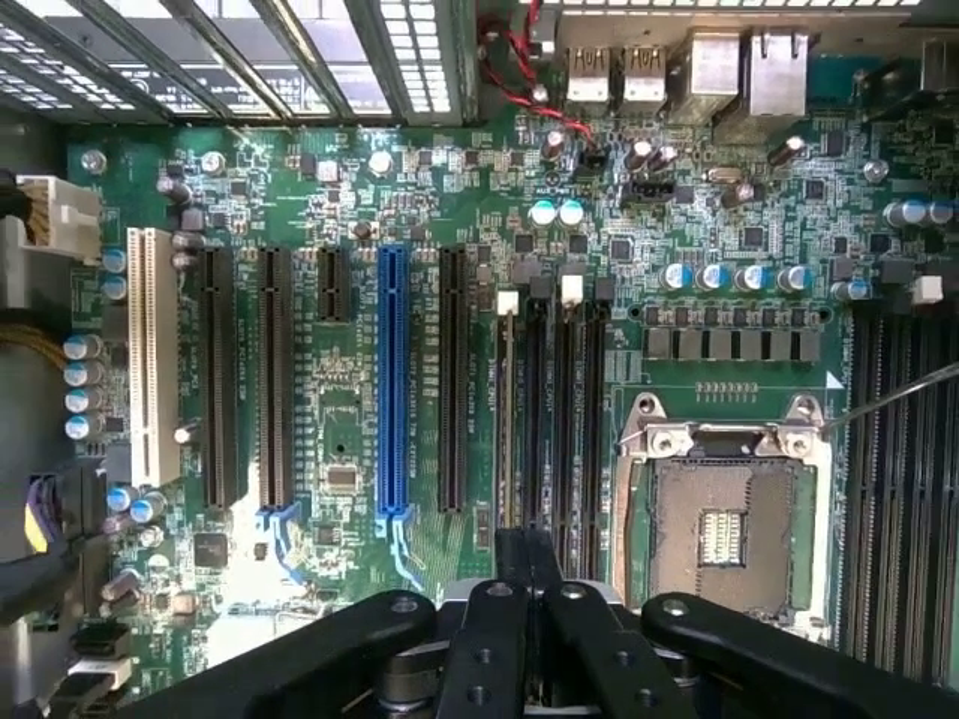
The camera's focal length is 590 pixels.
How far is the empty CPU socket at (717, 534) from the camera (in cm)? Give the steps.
Actual size ≈ 4.8 cm
Opposite edges: (654, 532), (789, 537)
Apparent size = sqrt((789 - 654)^2 + (537 - 532)^2) = 135 px
Distance from the camera = focal length * actual size / apparent size = 590 * 4.8 / 135 = 21.0 cm
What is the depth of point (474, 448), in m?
0.209
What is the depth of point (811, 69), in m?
0.190
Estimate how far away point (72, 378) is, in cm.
20.0
